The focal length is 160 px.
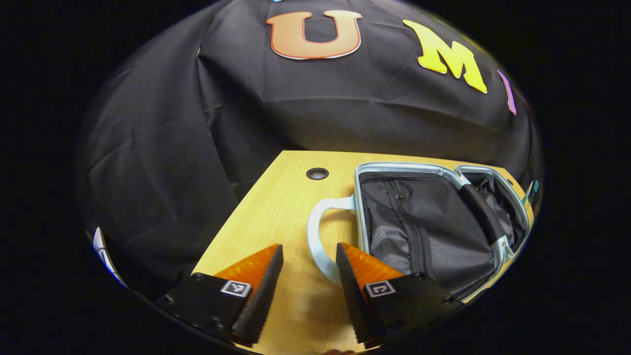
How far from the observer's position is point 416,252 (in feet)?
0.44

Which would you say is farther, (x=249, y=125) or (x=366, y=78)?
(x=249, y=125)

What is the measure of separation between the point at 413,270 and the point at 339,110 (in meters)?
0.42

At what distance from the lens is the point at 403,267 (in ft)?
0.40

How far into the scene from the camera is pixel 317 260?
0.12 meters

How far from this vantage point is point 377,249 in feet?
0.47

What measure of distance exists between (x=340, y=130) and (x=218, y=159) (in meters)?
0.42

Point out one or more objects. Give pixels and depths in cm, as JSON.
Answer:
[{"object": "suitcase", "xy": [434, 222], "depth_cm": 16.7}, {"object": "tabletop", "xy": [276, 207], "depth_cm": 25.6}]

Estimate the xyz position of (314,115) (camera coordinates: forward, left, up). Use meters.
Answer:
(0.406, -0.003, 0.205)

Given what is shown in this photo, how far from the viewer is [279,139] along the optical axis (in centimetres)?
47.5

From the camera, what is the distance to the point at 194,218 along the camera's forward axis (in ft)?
1.46

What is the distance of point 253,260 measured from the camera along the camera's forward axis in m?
0.10

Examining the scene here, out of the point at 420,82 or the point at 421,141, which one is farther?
the point at 421,141

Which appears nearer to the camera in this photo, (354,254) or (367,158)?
(354,254)

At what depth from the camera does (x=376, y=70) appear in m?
0.30

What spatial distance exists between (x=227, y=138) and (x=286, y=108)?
9.67 inches

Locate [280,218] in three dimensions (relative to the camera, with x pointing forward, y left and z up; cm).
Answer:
(23.4, 5.1, -6.6)

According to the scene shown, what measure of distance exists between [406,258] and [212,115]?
617 mm
